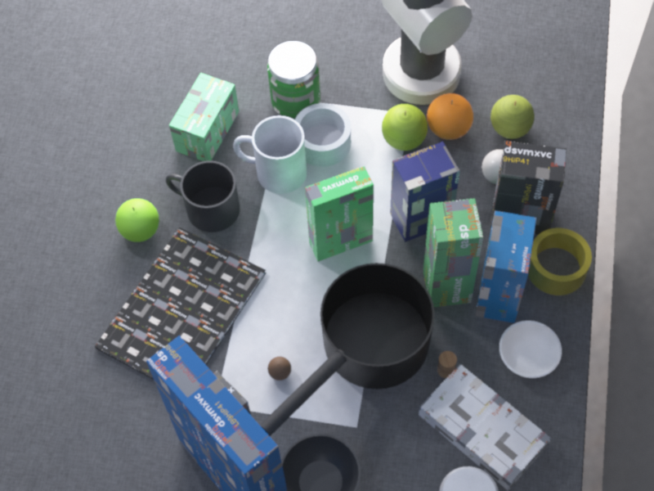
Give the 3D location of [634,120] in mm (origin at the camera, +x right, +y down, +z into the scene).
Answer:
(697, -282, 2587)

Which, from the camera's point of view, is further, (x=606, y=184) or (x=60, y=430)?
(x=606, y=184)

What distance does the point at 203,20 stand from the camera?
6.884ft

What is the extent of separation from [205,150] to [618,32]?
1465 millimetres

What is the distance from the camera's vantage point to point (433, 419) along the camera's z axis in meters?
1.68

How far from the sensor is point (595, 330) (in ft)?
8.36

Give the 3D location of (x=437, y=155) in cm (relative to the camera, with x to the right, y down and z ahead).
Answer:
(17.0, -13.8, 175.0)

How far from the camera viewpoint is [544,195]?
1.76 metres

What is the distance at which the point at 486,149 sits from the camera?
6.384 ft

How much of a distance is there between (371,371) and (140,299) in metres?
0.40

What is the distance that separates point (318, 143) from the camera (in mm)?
1960

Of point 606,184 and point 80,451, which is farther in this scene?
point 606,184

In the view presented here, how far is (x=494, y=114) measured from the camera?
191.9 centimetres

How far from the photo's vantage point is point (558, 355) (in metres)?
1.73

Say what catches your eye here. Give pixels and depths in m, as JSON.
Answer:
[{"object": "box", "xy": [340, 213], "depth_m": 1.744}]

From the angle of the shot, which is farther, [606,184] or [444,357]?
[606,184]

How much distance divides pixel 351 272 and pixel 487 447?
1.077 ft

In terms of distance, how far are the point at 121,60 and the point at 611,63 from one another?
4.550ft
